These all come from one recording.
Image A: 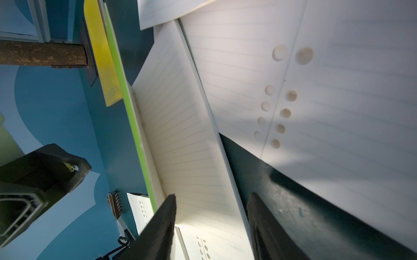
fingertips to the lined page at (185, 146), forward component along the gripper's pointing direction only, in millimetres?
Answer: 70 millimetres
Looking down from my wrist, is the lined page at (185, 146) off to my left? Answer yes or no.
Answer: yes
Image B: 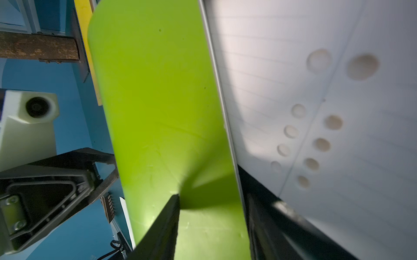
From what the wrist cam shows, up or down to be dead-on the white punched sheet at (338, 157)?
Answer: up
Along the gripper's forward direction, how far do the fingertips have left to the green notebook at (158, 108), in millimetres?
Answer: 31 millimetres
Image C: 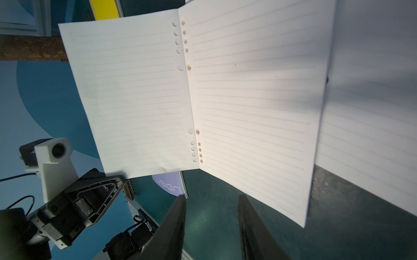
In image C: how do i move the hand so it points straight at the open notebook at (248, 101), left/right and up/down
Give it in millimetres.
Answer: right by 40 millimetres; up by 41 millimetres
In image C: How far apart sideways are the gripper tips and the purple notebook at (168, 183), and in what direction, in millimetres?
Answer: left by 89 millimetres
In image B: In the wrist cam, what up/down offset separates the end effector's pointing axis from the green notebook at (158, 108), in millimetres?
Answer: up by 53 millimetres
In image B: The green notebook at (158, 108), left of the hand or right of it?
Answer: left
